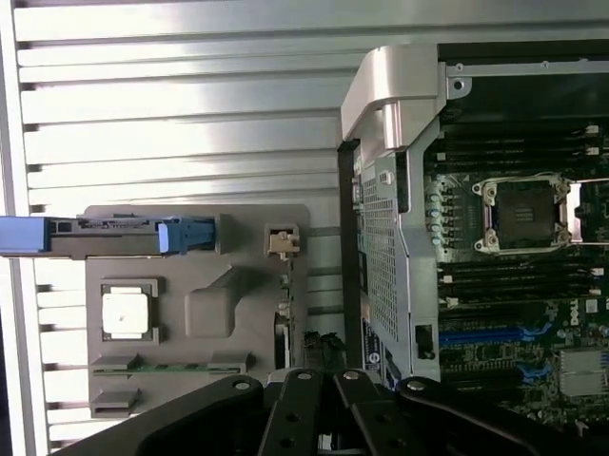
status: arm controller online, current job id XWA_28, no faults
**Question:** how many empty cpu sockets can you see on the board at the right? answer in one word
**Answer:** one

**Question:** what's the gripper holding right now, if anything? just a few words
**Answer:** nothing that i can see

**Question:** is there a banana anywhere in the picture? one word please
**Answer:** no

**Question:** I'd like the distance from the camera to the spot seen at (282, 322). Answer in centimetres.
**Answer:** About 30.9 cm.

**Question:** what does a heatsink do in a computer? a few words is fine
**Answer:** draws heat away from chips

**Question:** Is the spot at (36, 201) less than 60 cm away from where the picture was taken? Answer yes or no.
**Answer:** yes

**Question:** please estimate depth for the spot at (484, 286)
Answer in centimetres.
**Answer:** Around 36.2 cm.

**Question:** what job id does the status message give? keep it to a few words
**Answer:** XWA_28

